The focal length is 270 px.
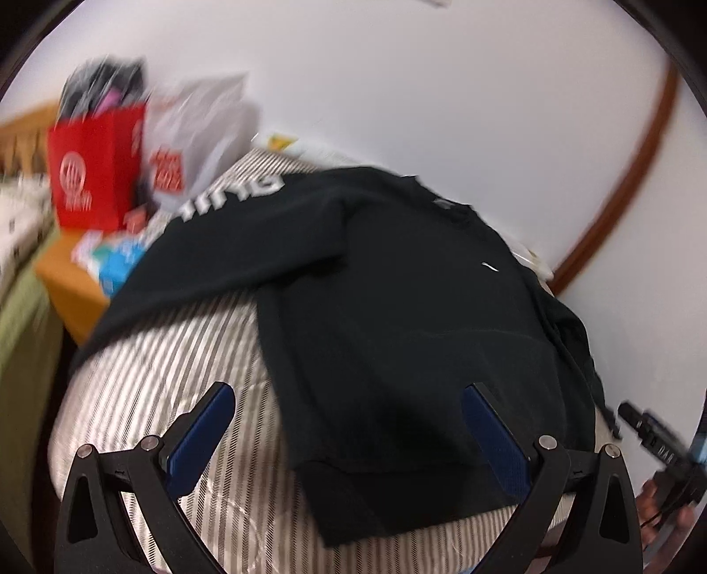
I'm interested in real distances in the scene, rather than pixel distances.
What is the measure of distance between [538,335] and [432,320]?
0.900 ft

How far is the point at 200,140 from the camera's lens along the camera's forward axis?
38.6 centimetres

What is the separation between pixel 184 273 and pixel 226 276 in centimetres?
4.6

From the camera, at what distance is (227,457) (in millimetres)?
144

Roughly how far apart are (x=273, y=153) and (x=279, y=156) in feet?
0.041

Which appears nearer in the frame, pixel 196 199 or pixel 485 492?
pixel 485 492

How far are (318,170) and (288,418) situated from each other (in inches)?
19.26

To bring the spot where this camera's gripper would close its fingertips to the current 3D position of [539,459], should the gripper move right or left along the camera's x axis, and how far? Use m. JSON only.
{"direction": "right", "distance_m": 0.057}

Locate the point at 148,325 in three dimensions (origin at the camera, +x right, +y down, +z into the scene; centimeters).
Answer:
(-16.4, 1.6, 17.6)

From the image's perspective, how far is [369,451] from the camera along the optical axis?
6.80 inches

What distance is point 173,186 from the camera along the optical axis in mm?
423

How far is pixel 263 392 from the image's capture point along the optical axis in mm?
186

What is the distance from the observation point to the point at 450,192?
0.584 m

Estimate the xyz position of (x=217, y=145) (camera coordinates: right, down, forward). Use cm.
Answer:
(-26.3, -32.1, 42.3)

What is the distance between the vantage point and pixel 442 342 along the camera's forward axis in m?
0.279

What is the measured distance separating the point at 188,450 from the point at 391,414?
0.543ft

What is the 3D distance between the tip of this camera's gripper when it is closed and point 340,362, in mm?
87

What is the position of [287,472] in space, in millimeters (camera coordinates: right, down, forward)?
(-41, 111, 152)

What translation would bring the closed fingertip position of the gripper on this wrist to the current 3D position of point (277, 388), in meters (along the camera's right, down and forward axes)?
(-0.046, 0.018, 0.034)

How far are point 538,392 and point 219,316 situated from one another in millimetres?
391

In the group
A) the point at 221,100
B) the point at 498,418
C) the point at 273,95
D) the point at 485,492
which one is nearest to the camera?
the point at 498,418

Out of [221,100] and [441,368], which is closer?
[441,368]

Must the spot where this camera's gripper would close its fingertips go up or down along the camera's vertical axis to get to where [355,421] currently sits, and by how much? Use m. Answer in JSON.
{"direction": "down", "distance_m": 0.050}

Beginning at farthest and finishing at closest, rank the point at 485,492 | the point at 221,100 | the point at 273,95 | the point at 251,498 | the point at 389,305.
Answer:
the point at 273,95 → the point at 221,100 → the point at 389,305 → the point at 485,492 → the point at 251,498

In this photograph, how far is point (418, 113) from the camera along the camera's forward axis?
0.458 metres

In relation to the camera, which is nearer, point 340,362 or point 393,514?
point 393,514

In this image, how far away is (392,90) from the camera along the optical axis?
424 mm
